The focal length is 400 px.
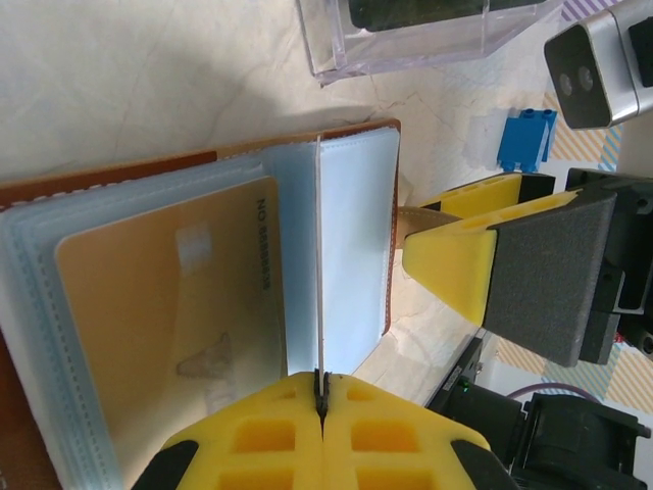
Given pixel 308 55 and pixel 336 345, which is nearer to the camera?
pixel 308 55

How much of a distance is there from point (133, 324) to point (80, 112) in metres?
0.04

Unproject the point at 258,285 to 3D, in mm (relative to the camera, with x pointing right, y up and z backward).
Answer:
(-16, -10, -105)

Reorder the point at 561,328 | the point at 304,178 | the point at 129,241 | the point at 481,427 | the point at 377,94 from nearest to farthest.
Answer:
the point at 129,241
the point at 304,178
the point at 561,328
the point at 377,94
the point at 481,427

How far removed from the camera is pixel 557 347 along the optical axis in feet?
0.45

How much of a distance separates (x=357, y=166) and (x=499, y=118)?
25.4 cm

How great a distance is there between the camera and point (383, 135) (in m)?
0.14

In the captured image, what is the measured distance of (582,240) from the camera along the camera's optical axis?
0.13 metres

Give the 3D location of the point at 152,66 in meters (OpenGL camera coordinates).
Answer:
(-0.034, 0.036, -0.080)

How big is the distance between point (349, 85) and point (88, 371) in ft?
0.38

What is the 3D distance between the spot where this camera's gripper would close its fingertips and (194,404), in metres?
0.03

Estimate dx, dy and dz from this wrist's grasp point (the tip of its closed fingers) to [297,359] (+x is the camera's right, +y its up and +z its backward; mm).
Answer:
(-8, -1, -36)

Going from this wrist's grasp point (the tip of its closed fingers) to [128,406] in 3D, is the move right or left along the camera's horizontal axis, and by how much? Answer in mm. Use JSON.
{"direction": "left", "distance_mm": 40}

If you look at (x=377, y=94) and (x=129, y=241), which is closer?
(x=129, y=241)

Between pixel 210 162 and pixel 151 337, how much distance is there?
4.0cm

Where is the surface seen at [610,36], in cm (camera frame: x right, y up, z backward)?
(10.4, 7.5, -14.3)

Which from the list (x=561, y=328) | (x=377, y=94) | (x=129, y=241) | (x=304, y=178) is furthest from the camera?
(x=377, y=94)

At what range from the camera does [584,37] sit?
0.15m

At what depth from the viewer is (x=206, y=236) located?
8.7cm

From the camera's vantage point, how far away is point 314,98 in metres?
0.13

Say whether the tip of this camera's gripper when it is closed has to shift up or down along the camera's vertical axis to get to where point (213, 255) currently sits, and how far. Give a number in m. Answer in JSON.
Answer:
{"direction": "up", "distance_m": 0.033}

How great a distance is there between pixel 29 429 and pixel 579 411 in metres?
0.40

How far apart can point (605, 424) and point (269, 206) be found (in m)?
0.37

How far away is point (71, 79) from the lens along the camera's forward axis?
0.07 m

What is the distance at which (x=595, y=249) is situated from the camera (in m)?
0.13

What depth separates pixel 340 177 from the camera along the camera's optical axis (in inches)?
4.95

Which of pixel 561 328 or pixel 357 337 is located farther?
pixel 357 337
